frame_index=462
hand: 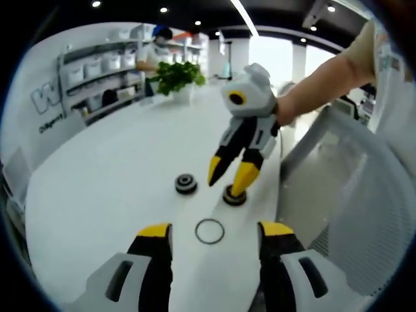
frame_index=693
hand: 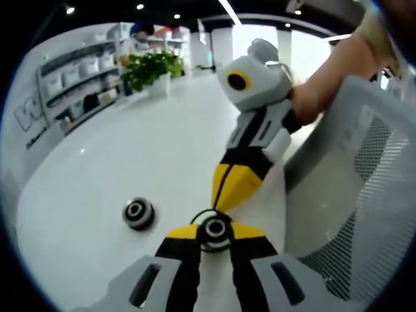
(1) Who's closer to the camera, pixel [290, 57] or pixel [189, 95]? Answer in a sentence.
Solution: Pixel [189, 95] is nearer.
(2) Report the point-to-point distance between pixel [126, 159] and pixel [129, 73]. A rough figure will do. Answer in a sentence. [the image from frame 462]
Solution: It comes to 273 centimetres.
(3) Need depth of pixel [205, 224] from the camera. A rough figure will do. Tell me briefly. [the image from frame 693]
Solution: Maybe 12 centimetres.
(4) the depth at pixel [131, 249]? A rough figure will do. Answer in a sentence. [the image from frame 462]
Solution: It's 6 centimetres away.
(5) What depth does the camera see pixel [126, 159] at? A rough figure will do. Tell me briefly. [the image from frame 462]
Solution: Roughly 35 centimetres from the viewpoint.
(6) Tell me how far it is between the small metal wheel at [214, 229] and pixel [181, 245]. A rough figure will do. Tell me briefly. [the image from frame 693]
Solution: Around 5 centimetres, point to point.
